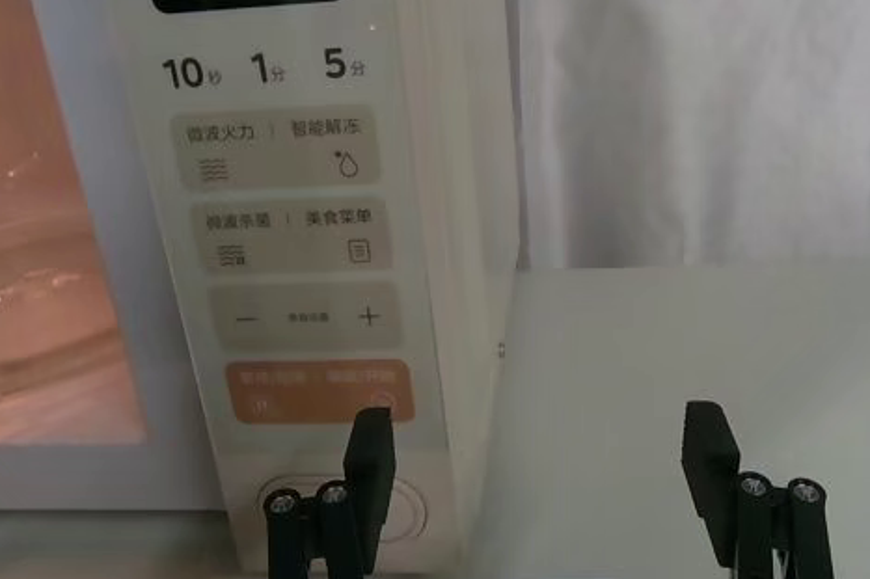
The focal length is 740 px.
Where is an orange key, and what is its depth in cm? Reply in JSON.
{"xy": [312, 390], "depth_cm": 22.8}
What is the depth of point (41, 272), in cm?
43.8
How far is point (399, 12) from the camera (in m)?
0.19
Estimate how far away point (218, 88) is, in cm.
19.8
